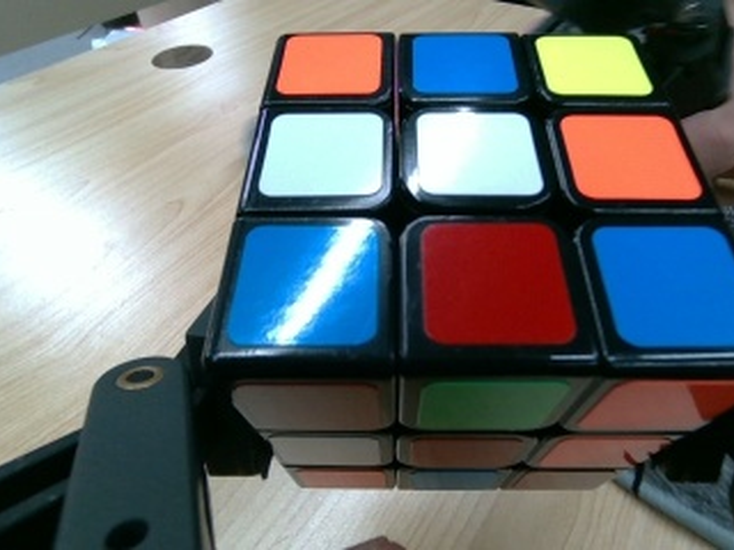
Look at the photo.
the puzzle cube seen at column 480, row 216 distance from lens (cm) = 6.8
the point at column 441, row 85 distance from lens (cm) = 8.2
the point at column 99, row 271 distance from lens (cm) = 23.9
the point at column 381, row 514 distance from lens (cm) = 15.3
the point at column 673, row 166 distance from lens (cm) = 7.1
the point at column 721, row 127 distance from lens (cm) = 17.7
